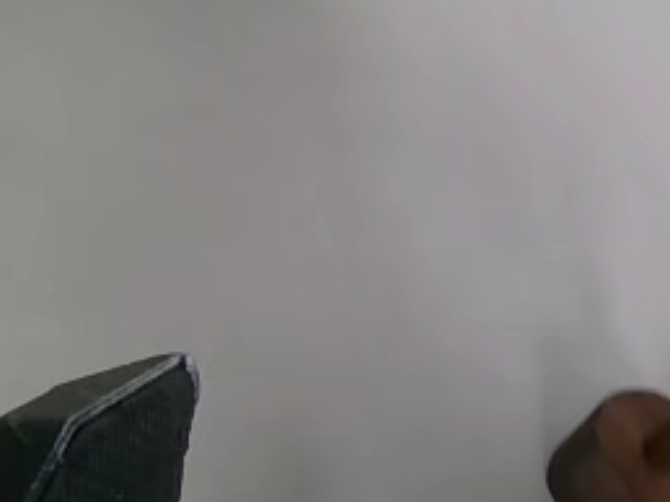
Q: I'd like the distance from the camera to the surface at (182, 327). Reply in plain English.
A: It's 17.8 centimetres away.
Q: I'd like the distance from the camera to the surface at (451, 353). Reply in plain English.
A: It's 19.5 centimetres away.
Q: I'd like the distance from the camera to the surface at (420, 492). Reply in plain English.
A: It's 17.4 centimetres away.
Q: I'd like the distance from the camera to the surface at (146, 316). Reply in plain English.
A: It's 17.7 centimetres away.
Q: I'd like the distance from the camera to the surface at (389, 84). Reply in plain English.
A: It's 23.6 centimetres away.
Q: I'd like the distance from the camera to the surface at (371, 143). Reply in plain English.
A: It's 22.3 centimetres away.
Q: What is the depth value of the surface at (456, 252)? Reply in plain English.
A: Roughly 21.1 centimetres.
